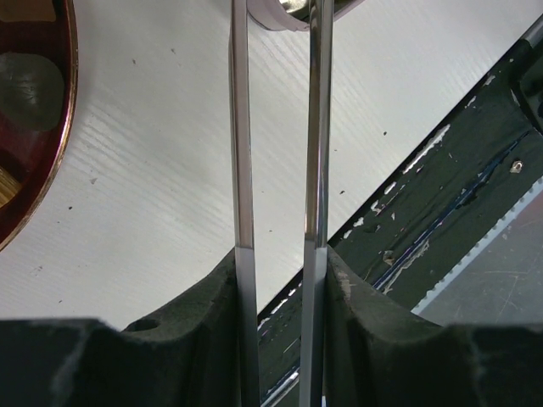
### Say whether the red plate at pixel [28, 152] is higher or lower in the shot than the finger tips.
Higher

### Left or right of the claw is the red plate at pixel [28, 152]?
left

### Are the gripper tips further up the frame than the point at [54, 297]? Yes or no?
Yes

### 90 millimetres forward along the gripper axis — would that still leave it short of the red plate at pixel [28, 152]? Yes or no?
No

